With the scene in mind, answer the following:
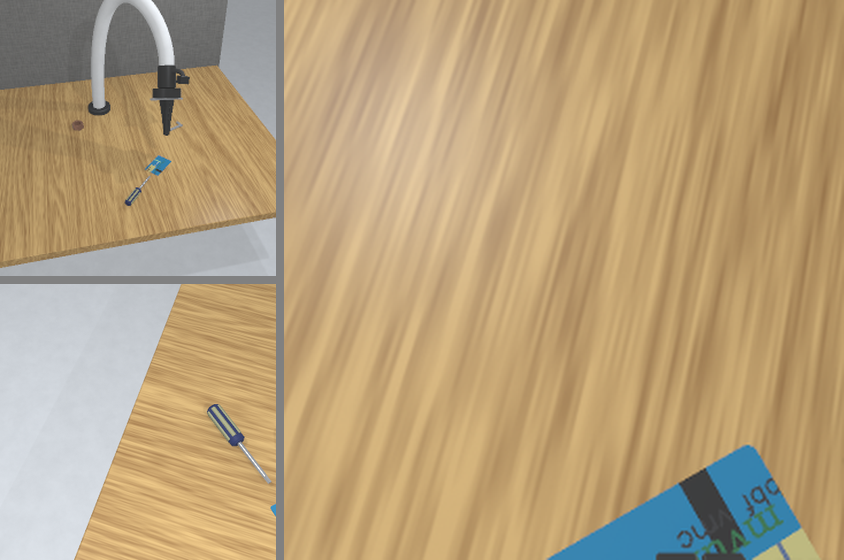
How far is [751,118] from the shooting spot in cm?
33.9

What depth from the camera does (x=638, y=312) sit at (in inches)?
12.01

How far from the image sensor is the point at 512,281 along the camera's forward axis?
30.1 centimetres

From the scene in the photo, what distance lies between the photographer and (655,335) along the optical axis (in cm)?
30.3

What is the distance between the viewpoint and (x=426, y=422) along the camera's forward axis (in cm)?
28.1

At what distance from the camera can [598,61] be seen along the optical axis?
335 mm

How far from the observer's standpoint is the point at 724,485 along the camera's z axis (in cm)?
29.0

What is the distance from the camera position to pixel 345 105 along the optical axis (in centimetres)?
31.1

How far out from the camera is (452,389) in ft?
0.937
